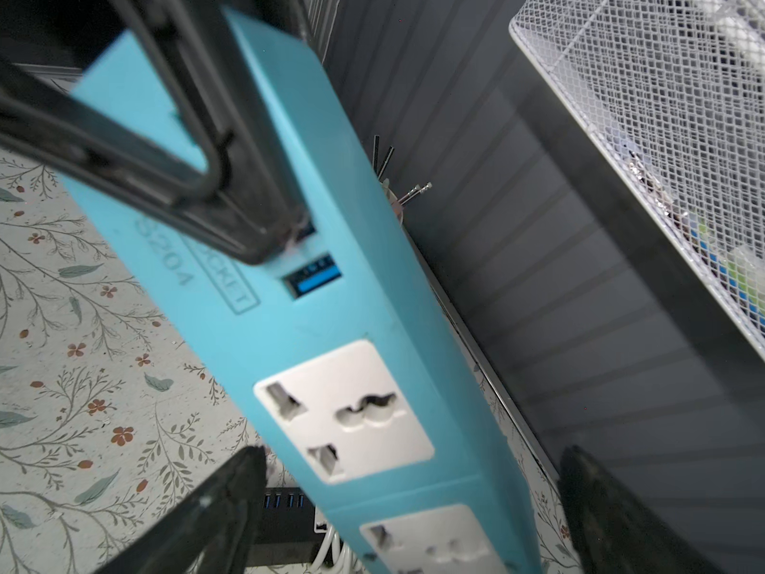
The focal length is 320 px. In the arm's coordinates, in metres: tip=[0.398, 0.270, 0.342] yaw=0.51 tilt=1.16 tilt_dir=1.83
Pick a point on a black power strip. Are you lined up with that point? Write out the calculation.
Black power strip: at (288, 541)
Spot straight below the gripper: (418, 465)
Offset right in the image ≈ 0.024 m (as if seen from straight overhead; perspective puts the point's pixel left of the landing spot)
Offset up in the image ≈ -0.021 m
Image right, in the arm's axes = (cos(yaw), sin(yaw)) = (cos(0.51), sin(0.51)) = (0.873, 0.488)
Image up, in the arm's axes = (-sin(yaw), cos(yaw)) = (-0.488, 0.873)
Move = offset right * image right + offset up * image up = 0.024 * (0.873, 0.488) + (-0.021) * (-0.488, 0.873) = (0.031, -0.007) m
Target = tip + move = (0.398, 0.270) + (0.031, -0.007) = (0.429, 0.263) m
Length of the move = sqrt(0.031^2 + (-0.007)^2) = 0.032 m
Lined up (within 0.02 m)? 0.032 >= 0.02, so no
